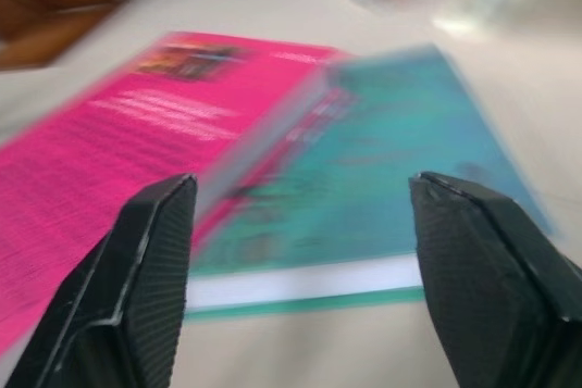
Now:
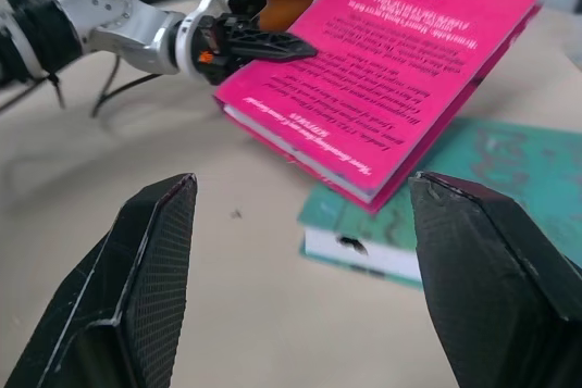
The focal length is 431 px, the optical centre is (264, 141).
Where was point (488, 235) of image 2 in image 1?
on the gripper
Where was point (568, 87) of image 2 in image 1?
[340, 17]
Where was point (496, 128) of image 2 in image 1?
hidden
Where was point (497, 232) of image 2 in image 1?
on the gripper
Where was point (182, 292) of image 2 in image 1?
on the gripper
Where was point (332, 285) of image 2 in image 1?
hidden
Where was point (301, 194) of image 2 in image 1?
hidden
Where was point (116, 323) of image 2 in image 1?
on the gripper
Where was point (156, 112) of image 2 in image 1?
out of view
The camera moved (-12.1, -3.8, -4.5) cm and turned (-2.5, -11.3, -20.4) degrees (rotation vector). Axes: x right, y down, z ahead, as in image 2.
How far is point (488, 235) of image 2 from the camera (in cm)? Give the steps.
In image 1: it moves with the camera, so can't triangulate
Depth by eye: about 6.9 cm
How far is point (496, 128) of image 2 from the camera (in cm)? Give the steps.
In image 1: hidden, so can't triangulate
Depth by eye: about 35.4 cm
